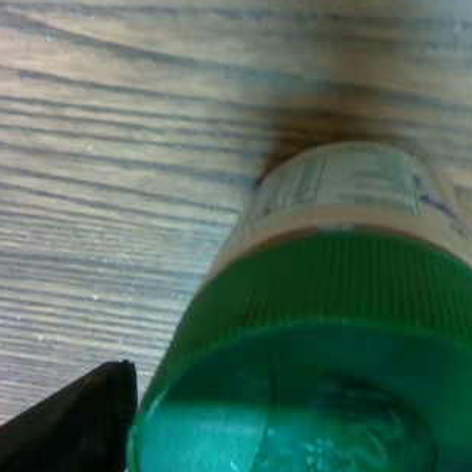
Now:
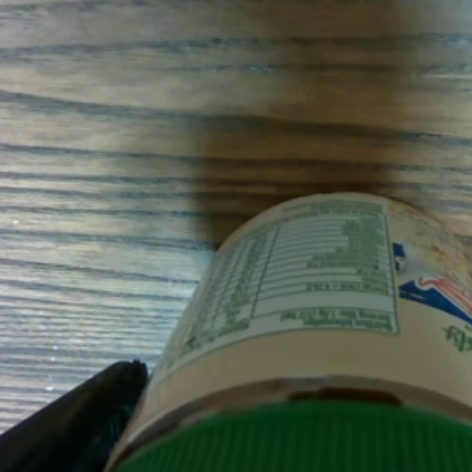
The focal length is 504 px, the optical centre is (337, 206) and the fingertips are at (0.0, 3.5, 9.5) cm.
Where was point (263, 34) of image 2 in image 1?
[305, 10]
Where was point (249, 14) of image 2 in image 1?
out of view
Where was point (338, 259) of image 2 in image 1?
[374, 174]
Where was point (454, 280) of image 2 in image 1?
[452, 206]
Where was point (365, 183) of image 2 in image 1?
[376, 134]
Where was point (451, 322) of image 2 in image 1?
[453, 223]
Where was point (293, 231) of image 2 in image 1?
[337, 158]
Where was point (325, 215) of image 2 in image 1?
[360, 152]
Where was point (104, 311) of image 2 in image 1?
[151, 231]
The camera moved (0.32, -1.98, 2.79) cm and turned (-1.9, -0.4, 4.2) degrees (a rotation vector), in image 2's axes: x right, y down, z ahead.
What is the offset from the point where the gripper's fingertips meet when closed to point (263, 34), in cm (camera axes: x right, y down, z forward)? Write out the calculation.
In image 1: (305, 10)
Lens distortion: small
Without the rotation = (305, 10) rotated by (1.9, 0.4, -4.2) degrees = (293, -7)
Parallax in y = -7 − 34 = -41 px
Pixels from centre = -7 − 206 = -213 px
Depth = (focal length × move down − pixels from centre × move ahead) ÷ parallax = (504 × (-1.98) − (-213) × 2.79) ÷ (-41) = (-997.92 − (-594.27)) ÷ (-41) = -403.65 ÷ (-41) = 9.8 cm
Right of the camera = (x − centre x) × depth ÷ focal length = (263 − 337) × 9.8 ÷ 504 = -1.4 cm
Down from the camera = (y − centre y) × depth ÷ focal length = (34 − 206) × 9.8 ÷ 504 = -3.3 cm
Offset = (right, down, depth) − fingertips = (-1.4, -3.3, 9.8) − (0.0, 3.5, 9.5) = (-1.4, -6.8, 0.3) cm
Would the fingertips close on that exact spot? no
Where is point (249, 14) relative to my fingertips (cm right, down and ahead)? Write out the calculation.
In image 1: out of view, so can't triangulate
Depth by eye ≈ 9.6 cm
Right of the camera = (x − centre x) × depth ÷ focal length = (249 − 337) × 9.6 ÷ 504 = -1.7 cm
Down from the camera = (y − centre y) × depth ÷ focal length = (14 − 206) × 9.6 ÷ 504 = -3.7 cm
Offset = (right, down, depth) − fingertips = (-1.7, -3.7, 9.6) − (0.0, 3.5, 9.5) = (-1.7, -7.2, 0.1) cm
Would the fingertips close on that exact spot? no
